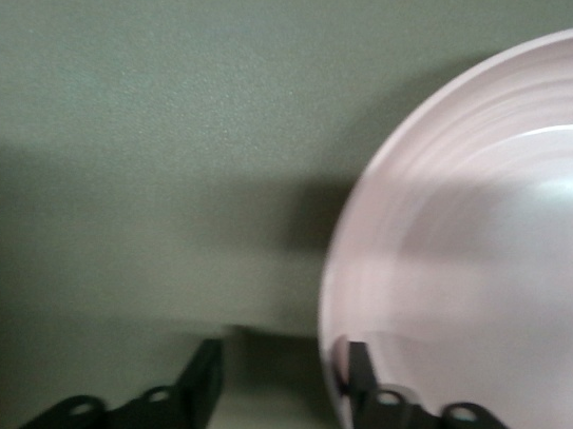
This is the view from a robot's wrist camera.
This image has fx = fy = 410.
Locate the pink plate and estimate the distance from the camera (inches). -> (495,261), 6.1 inches
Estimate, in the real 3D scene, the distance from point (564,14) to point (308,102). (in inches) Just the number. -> 4.0
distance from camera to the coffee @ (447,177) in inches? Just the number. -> No coffee visible
